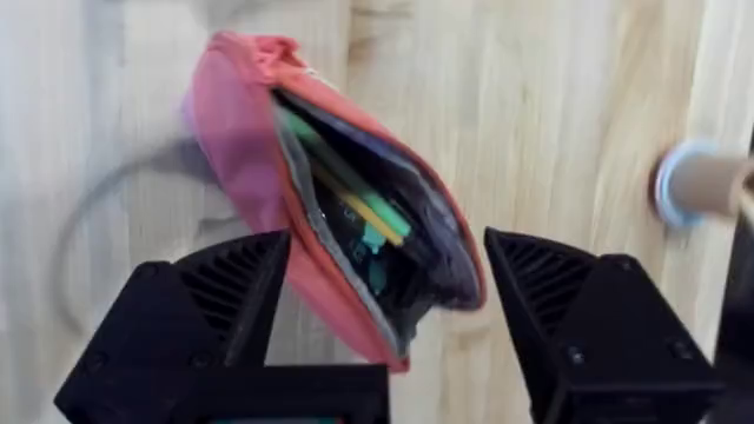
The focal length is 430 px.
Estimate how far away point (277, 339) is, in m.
0.317
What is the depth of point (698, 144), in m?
0.384
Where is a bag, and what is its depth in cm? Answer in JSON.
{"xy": [372, 271], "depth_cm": 30.1}
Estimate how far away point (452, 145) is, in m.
0.333
